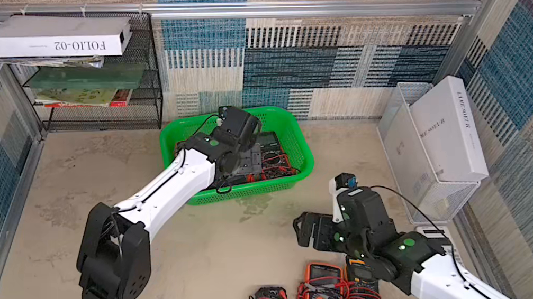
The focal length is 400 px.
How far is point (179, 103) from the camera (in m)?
1.213
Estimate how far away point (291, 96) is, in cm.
120.8
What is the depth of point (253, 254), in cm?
96.2
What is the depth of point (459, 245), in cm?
96.9
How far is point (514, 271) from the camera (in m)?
0.908
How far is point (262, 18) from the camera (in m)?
1.008
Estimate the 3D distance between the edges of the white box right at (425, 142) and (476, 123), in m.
0.116
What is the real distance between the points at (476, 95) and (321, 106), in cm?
40.2
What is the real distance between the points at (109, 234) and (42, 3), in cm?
64.5
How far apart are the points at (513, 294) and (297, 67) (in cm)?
75.3
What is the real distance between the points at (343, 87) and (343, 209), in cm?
63.7
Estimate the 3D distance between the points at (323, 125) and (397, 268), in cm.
72.1
